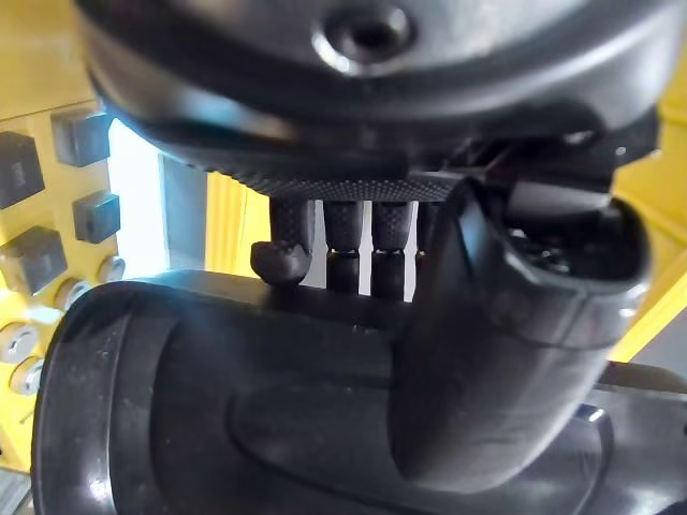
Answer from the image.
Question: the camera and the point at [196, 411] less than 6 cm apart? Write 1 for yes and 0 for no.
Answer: 0

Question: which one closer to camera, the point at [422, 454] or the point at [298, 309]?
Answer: The point at [422, 454]

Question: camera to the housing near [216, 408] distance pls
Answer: About 11.6 cm

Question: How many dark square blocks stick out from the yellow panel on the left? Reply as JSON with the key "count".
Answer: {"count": 4}

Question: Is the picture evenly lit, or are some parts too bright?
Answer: It is unevenly lit, with a washed-out bright patch on the left and dark shadows across the black parts.

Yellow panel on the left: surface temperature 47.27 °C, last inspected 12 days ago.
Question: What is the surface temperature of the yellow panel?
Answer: The yellow panel's surface temperature is 47.27 °C.

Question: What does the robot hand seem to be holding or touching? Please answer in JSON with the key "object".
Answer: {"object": "a large, smooth, black rounded object"}

